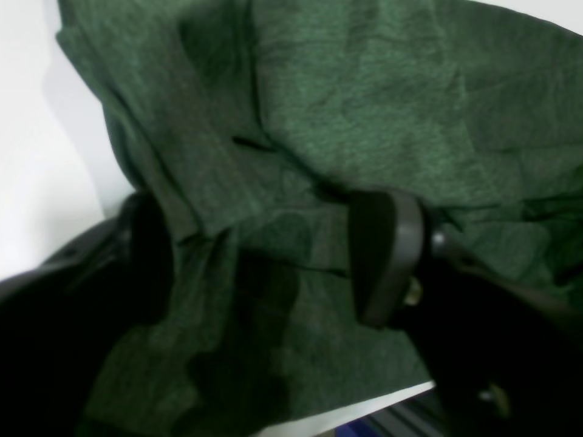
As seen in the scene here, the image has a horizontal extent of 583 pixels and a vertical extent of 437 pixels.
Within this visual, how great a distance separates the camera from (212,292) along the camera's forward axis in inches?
4.51

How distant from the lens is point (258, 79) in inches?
4.88

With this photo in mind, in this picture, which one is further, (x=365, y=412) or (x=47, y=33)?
(x=365, y=412)

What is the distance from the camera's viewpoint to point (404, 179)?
0.142 meters

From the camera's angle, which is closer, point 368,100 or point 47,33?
point 47,33

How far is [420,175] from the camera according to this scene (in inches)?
5.67

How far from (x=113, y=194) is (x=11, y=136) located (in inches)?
1.34

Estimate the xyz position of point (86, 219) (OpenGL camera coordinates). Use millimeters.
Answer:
(-71, 0, -110)

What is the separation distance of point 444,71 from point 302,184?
9.5cm

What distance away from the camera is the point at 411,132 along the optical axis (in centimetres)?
15.1

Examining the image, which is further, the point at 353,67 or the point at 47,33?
the point at 353,67

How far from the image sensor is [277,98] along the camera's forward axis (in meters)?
0.124

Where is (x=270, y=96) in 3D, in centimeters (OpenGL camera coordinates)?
(-0.8, 4.5, -12.3)

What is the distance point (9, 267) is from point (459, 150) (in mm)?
180

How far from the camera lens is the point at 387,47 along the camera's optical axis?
14.7 cm

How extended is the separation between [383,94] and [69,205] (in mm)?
134

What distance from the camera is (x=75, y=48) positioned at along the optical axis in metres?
0.099

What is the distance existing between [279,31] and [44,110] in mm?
87

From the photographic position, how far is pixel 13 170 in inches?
3.93

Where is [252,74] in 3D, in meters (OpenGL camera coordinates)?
(-0.015, 0.054, -0.124)

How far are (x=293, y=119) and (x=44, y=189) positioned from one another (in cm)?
8.9
